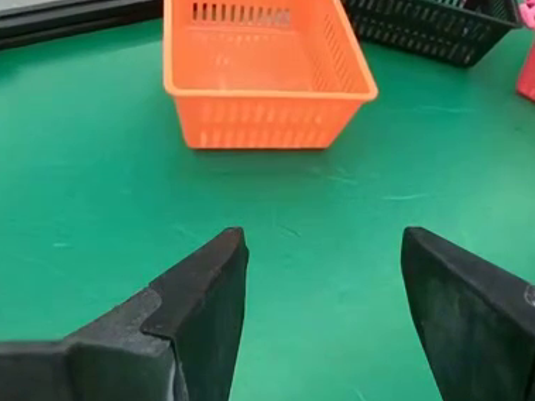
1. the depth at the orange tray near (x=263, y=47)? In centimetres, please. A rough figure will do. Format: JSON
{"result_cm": 35}
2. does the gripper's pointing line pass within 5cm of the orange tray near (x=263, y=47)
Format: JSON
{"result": true}
